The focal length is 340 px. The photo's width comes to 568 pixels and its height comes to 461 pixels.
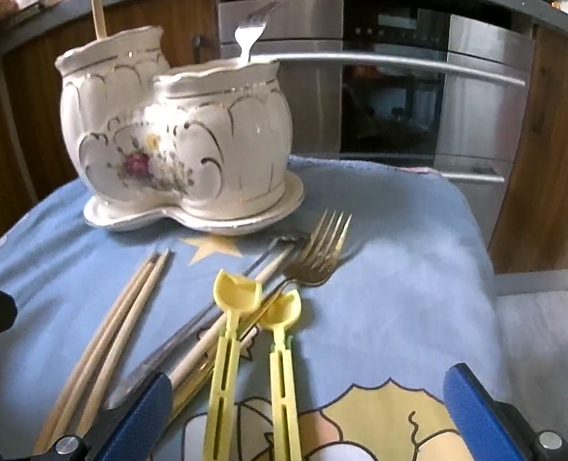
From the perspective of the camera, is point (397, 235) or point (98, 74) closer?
point (98, 74)

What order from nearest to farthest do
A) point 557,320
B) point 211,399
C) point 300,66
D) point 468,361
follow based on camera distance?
point 211,399
point 468,361
point 300,66
point 557,320

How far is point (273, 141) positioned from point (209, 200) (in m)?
0.05

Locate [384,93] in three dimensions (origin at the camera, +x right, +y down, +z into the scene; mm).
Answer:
(171, -249, 548)

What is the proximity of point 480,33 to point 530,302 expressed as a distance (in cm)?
79.1

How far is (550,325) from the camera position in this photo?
738 millimetres

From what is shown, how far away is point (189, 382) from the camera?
0.14 metres

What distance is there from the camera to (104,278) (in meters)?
0.21

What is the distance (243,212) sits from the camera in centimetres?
22.0

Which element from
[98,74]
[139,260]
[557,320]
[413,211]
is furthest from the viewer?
[557,320]

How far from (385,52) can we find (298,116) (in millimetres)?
193

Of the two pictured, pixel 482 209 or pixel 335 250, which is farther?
pixel 482 209

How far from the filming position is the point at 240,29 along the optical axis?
214mm

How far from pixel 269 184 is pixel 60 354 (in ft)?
0.55

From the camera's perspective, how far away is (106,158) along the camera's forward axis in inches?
8.06

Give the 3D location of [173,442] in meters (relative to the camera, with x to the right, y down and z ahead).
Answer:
(-0.049, 0.086, 0.116)

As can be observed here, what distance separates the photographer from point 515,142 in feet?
1.90

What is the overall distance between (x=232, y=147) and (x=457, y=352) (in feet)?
0.54

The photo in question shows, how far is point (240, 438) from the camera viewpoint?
11.7 centimetres

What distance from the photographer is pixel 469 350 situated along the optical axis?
0.14m

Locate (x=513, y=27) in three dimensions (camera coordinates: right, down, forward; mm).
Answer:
(438, -434, 471)

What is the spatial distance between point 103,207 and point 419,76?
1.767ft

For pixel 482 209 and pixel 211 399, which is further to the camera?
pixel 482 209
